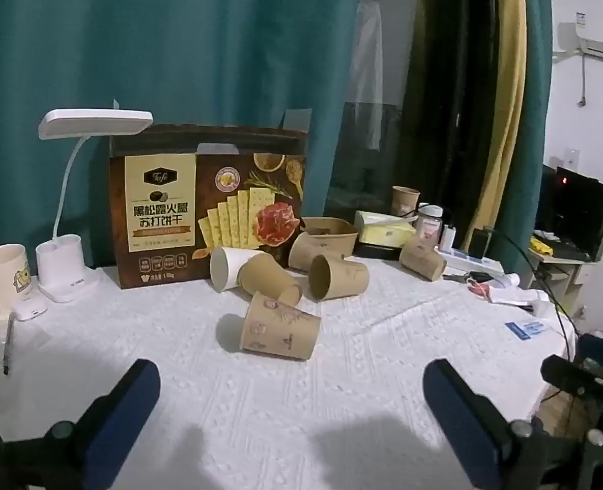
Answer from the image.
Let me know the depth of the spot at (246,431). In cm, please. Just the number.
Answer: 25.2
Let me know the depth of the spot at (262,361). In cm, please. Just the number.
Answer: 35.1
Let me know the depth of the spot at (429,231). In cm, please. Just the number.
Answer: 76.1
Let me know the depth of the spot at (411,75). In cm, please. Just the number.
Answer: 122.8
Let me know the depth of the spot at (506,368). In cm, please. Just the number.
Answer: 36.4
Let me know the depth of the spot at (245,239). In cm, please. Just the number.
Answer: 53.4
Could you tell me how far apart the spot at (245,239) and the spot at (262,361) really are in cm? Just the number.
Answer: 24.0
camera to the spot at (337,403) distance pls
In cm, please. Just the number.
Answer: 30.1
